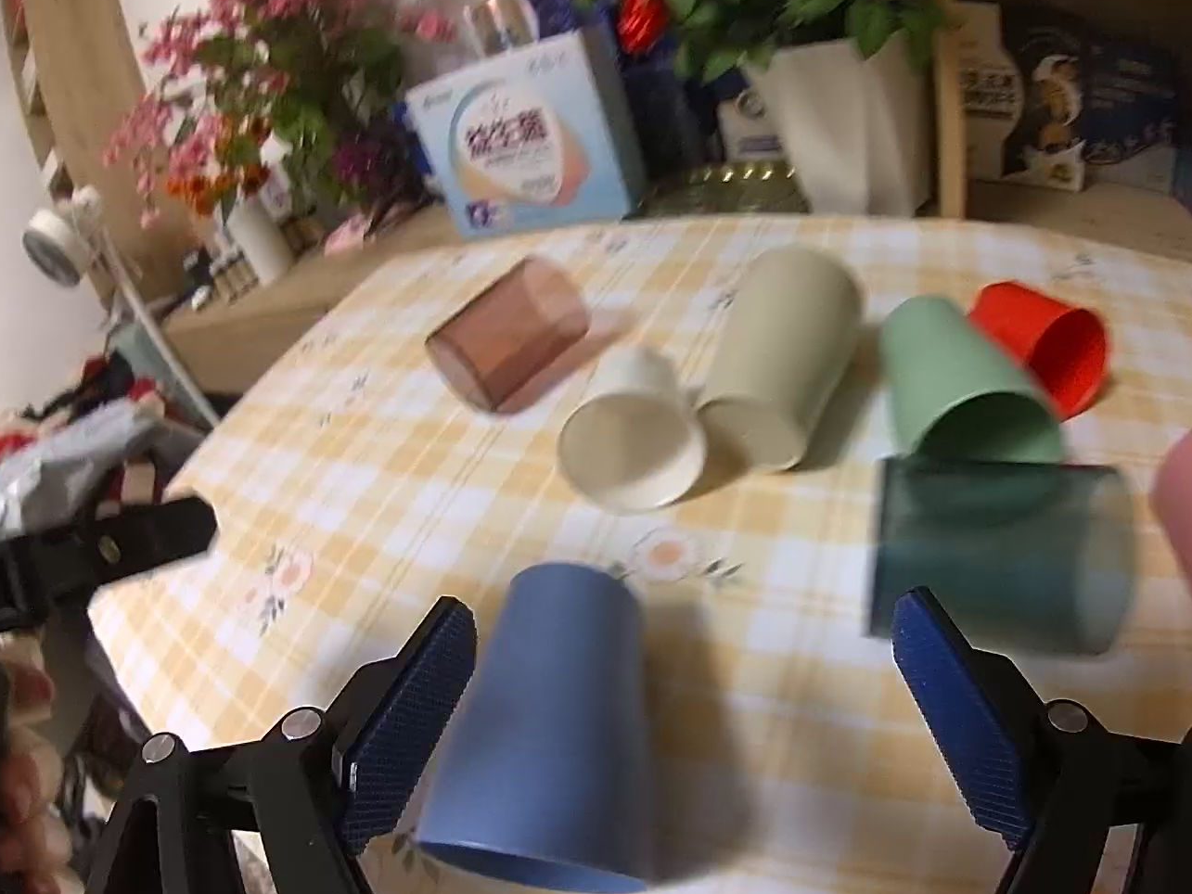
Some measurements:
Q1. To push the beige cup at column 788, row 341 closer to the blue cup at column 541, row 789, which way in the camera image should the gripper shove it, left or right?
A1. left

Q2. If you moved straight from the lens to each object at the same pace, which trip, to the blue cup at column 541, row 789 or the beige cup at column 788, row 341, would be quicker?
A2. the blue cup

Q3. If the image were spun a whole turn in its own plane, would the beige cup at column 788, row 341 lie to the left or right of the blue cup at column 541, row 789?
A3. right

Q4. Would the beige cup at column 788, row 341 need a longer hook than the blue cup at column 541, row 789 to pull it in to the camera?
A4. yes

